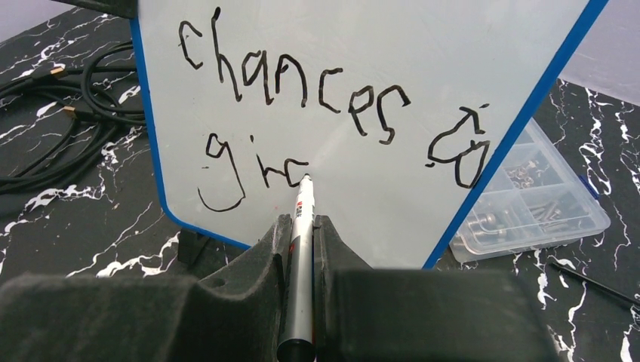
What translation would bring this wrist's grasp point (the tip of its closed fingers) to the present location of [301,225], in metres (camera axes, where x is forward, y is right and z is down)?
(-0.018, 0.000, -0.001)

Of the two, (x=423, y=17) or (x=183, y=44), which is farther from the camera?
(x=183, y=44)

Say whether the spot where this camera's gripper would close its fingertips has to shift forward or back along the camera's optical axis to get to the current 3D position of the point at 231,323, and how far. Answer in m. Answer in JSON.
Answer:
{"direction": "back", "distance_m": 0.107}

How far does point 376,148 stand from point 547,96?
1.320 ft

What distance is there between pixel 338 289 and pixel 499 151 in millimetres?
148

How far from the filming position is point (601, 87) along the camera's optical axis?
456mm

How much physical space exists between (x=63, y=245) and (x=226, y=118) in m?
0.207

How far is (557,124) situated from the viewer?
0.414 meters

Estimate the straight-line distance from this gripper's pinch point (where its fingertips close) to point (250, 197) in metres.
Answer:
0.085

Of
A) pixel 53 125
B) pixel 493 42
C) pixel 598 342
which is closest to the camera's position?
pixel 493 42

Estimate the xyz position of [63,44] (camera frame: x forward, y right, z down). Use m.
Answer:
(0.428, -0.339, -0.184)

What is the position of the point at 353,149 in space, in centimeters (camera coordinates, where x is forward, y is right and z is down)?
(17.8, 1.8, -1.9)

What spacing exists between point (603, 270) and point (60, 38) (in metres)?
0.685

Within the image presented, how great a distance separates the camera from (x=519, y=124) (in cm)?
14.4

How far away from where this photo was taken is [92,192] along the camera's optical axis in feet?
1.010

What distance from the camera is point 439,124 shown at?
155 mm

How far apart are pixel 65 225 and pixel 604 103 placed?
2.146 feet

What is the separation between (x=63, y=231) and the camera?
28.4 centimetres

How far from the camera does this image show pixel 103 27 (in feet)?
1.495

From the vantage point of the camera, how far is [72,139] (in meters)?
0.342

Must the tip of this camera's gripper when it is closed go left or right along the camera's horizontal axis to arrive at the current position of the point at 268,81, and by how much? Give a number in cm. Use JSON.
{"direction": "left", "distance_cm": 1.9}

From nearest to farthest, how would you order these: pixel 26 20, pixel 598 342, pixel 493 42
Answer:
pixel 493 42 → pixel 598 342 → pixel 26 20

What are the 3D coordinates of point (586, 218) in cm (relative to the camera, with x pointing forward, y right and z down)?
(28.3, 23.2, 3.0)

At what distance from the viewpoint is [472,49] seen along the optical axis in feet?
0.439

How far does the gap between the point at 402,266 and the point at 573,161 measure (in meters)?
0.301

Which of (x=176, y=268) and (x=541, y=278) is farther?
(x=541, y=278)
